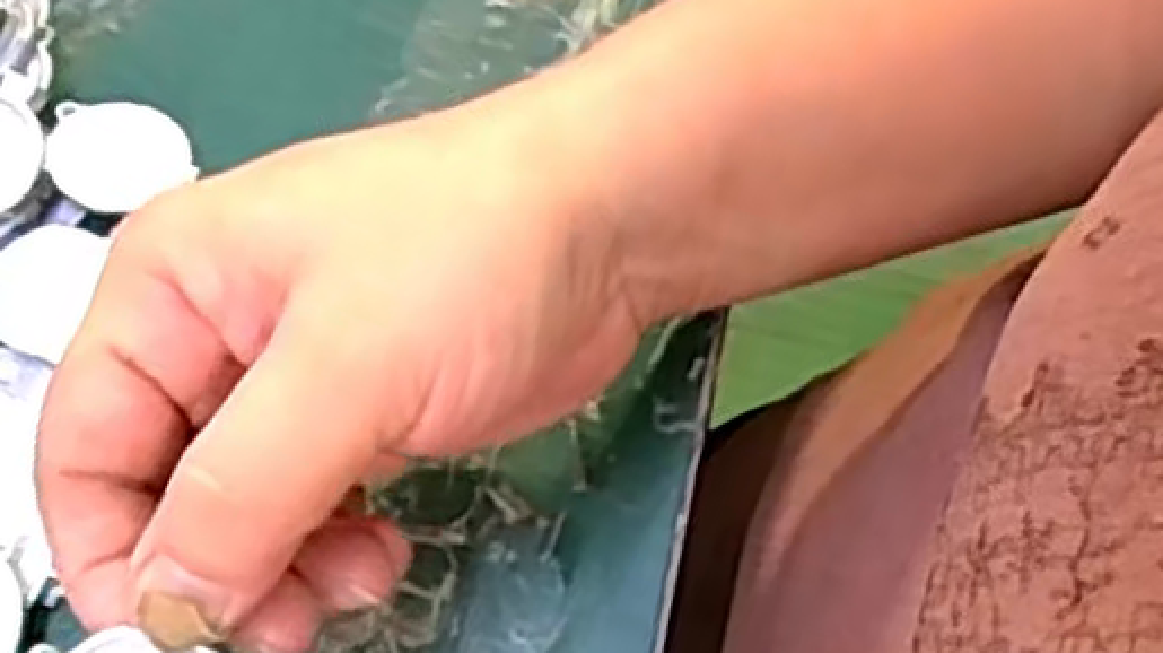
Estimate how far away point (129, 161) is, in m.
0.318
